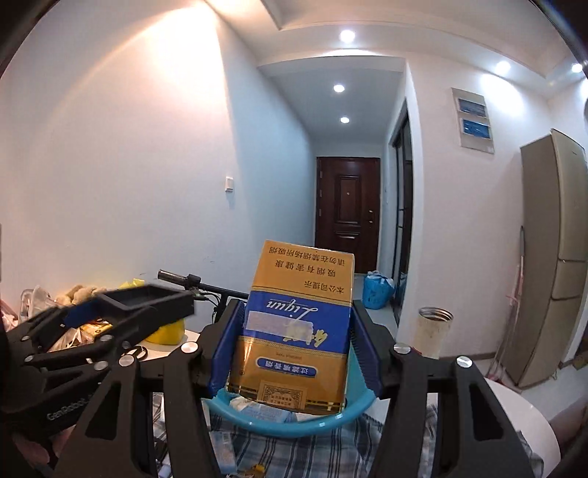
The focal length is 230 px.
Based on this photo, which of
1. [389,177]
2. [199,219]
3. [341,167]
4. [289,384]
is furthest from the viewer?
[341,167]

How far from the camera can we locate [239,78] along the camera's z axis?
1269mm

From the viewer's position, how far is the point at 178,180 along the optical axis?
0.948m

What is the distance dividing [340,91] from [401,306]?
2454 millimetres

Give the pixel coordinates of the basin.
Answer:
(294,423)

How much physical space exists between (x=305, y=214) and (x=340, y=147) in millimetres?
1565

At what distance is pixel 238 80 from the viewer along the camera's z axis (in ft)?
4.167

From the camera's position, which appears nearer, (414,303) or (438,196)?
(438,196)

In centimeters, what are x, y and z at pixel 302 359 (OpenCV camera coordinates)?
(0.4, 5.0, 9.0)

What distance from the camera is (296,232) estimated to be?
3027 millimetres

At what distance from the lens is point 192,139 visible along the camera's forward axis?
0.987 meters

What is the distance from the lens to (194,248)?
1.116 m

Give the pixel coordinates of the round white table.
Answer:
(522,423)

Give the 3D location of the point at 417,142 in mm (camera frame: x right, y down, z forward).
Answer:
(910, -757, 1346)

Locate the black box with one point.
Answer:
(147,298)

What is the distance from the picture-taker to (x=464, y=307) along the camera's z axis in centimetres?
126.9

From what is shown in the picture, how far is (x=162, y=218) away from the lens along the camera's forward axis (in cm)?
88.4

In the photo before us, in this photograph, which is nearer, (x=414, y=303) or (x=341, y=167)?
(x=414, y=303)

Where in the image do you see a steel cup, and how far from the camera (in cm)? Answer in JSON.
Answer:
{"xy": [434, 331], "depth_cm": 36.6}

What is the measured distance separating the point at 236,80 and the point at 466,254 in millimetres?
2024

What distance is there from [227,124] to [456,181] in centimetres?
157.2
